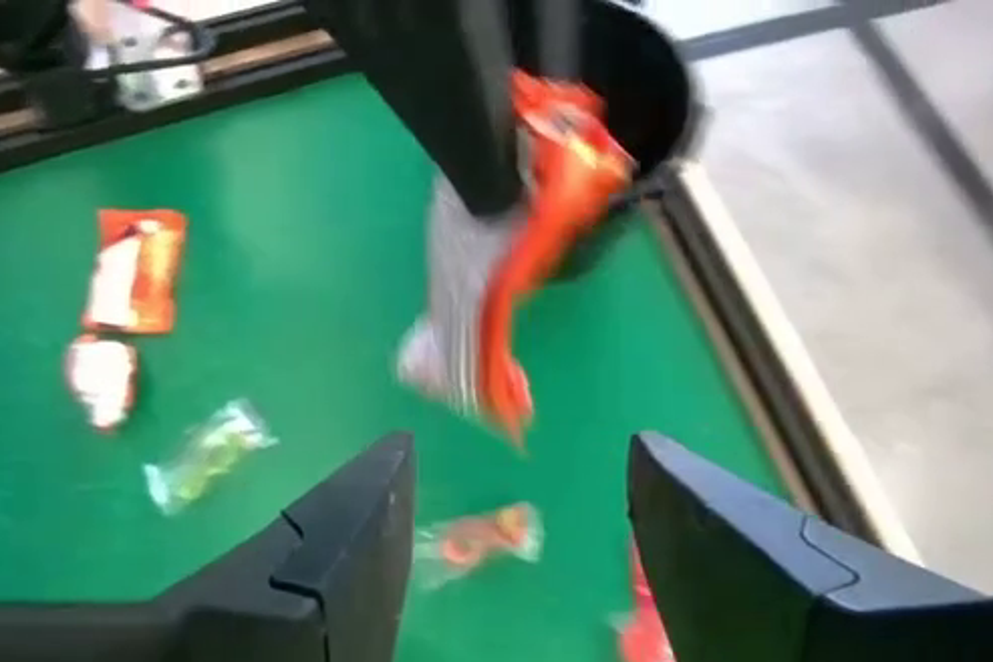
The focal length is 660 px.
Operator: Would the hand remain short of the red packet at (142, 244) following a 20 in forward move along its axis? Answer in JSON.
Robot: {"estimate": false}
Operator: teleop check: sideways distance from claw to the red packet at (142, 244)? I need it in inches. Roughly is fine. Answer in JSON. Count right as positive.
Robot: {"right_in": -9}
